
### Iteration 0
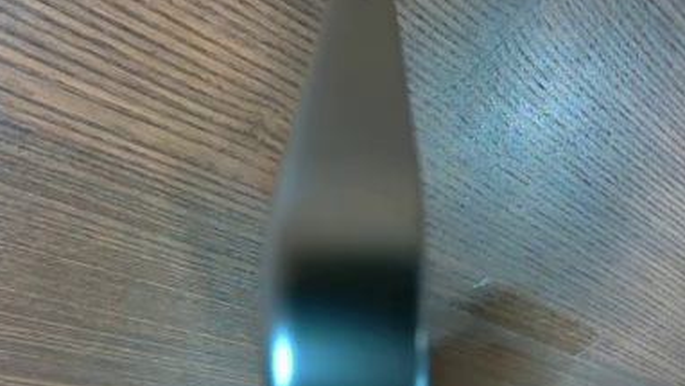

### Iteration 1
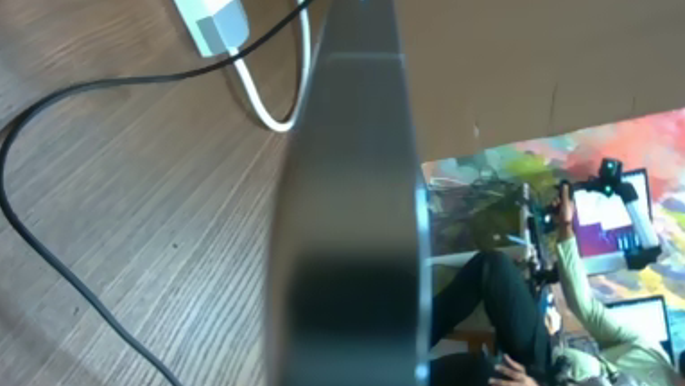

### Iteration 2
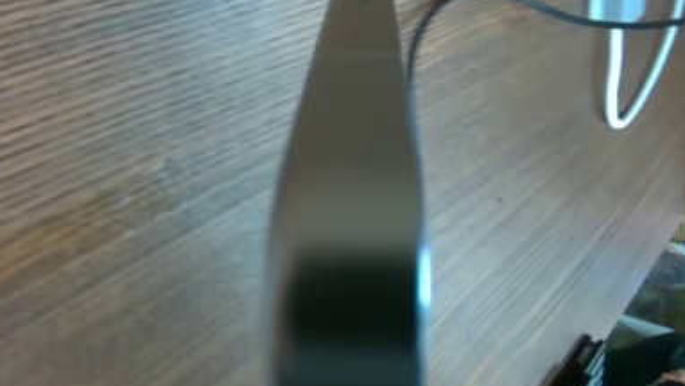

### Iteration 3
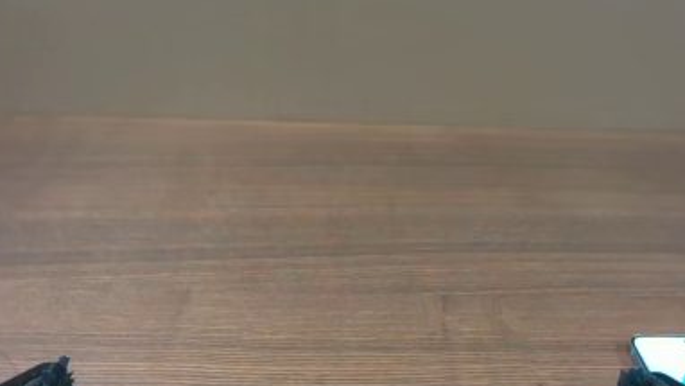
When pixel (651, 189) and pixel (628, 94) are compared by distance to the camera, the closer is pixel (651, 189).
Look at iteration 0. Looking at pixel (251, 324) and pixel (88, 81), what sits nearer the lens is pixel (88, 81).
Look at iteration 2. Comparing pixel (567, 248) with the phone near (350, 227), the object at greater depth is pixel (567, 248).
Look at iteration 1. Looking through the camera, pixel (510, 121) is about 86.7 cm away.
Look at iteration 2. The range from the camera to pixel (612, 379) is 173.9 cm.
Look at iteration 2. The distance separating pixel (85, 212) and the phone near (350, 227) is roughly 13.9 cm.
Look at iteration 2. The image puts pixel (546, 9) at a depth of 35.7 cm.
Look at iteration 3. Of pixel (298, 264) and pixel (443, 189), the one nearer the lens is pixel (298, 264).
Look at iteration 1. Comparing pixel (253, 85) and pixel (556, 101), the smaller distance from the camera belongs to pixel (253, 85).
